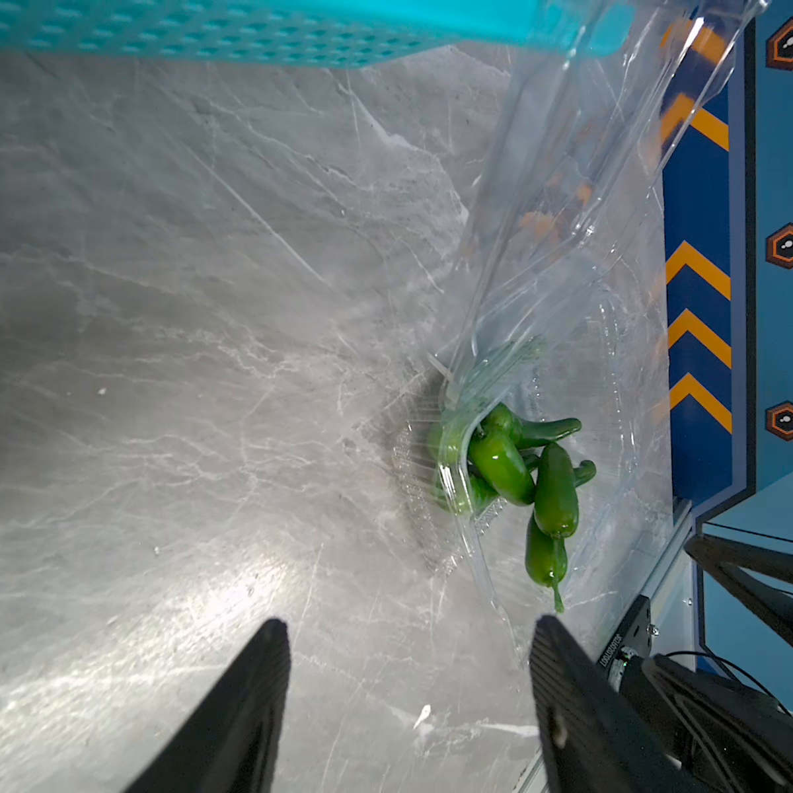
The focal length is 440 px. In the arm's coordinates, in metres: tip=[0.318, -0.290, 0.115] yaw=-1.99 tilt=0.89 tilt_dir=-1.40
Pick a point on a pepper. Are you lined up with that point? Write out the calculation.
Pepper: at (558, 497)
Where the gripper would land if lowered straight down: (223, 533)
Gap right in the image ≈ 0.163 m
Gap up in the image ≈ -0.008 m (as if seen from straight overhead; perspective puts the point's pixel above the landing spot)
Image right, in the arm's axes = (cos(yaw), sin(yaw)) = (cos(-1.99), sin(-1.99)) = (-0.407, -0.913)
Image up, in the arm's axes = (-sin(yaw), cos(yaw)) = (0.913, -0.407)
Move = gap right × image right + gap up × image up = 0.163 × (-0.407, -0.913) + (-0.008) × (0.913, -0.407) = (-0.074, -0.146) m
New position = tip + move = (0.318, -0.290) + (-0.074, -0.146) = (0.244, -0.436) m
Length of the move = √((-0.074)² + (-0.146)²) = 0.164 m
Lined up (within 0.02 m)? 0.164 ≥ 0.02, so no
